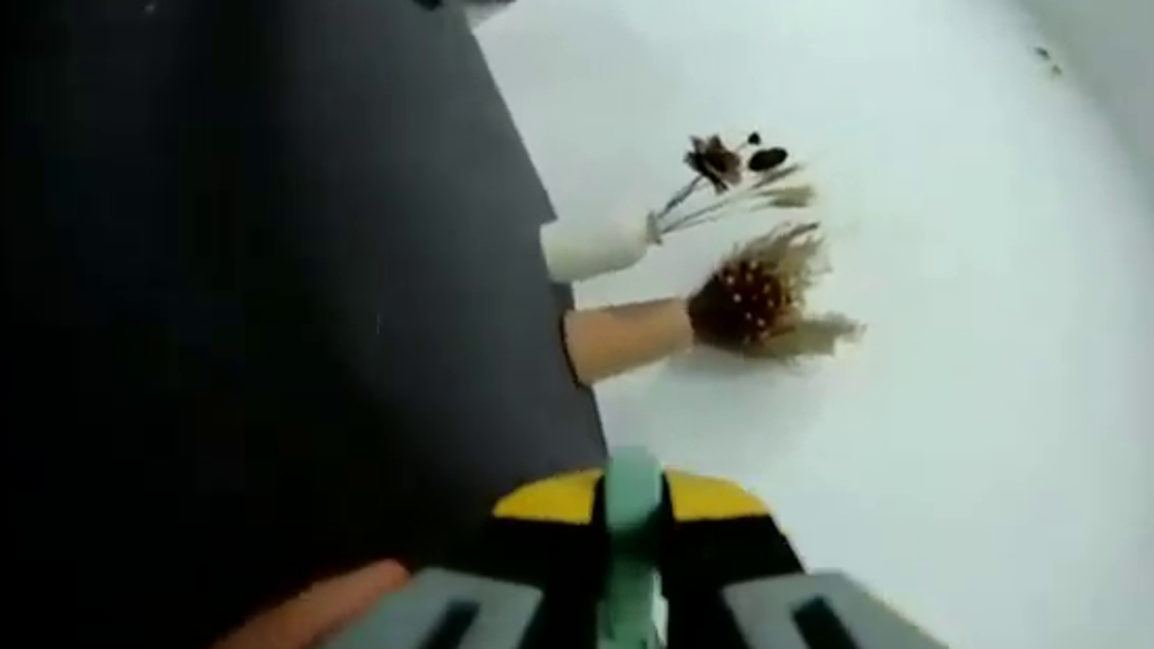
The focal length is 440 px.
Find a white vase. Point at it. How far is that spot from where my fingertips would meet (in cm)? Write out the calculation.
Where the fingertips would meet: at (625, 432), depth ≈ 12.4 cm
White vase: at (583, 248), depth ≈ 48.7 cm
Ahead = object depth − fingertip depth = 48.7 − 12.4 = 36.3 cm
Right of the fingertips ≈ -5.4 cm
Down from the fingertips ≈ -6.7 cm
Straight-line distance = √(ahead² + right² + down²) = √(36.3² + (-5.4)² + (-6.7)²) = 37.3 cm
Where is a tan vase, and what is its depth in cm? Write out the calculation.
Pixel: (610, 340)
Opposite edges: (621, 304), (635, 367)
Apparent span = √((635 − 621)² + (367 − 304)²) = 65 px
True span ≈ 7.2 cm
Depth = focal length × true span / apparent span = 440 × 7.2 / 65 = 48.7 cm
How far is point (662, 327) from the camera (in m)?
0.472
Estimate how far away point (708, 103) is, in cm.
75.6
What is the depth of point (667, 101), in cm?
76.4
